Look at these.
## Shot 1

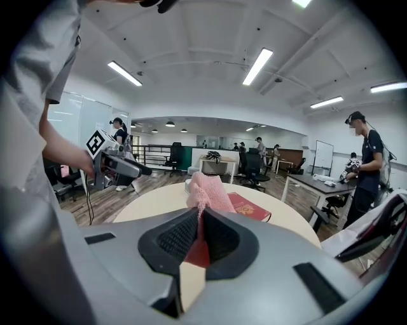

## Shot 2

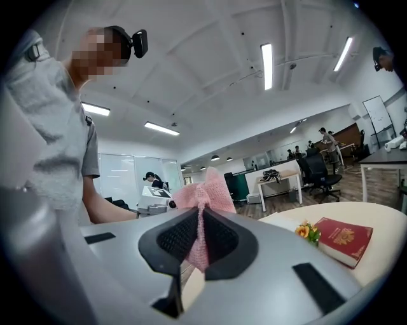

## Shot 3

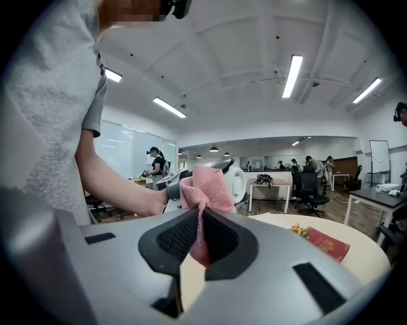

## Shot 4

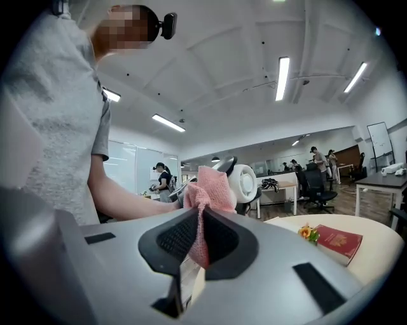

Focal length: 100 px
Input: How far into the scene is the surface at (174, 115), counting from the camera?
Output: ~11.4 feet
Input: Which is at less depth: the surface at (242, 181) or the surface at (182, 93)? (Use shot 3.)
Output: The surface at (242, 181)
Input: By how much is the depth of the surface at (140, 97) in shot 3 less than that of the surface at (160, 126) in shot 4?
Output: 3.6 feet
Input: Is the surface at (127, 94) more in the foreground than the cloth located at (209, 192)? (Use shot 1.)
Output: No
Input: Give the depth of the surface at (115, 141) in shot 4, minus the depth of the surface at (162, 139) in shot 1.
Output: -10.6 feet
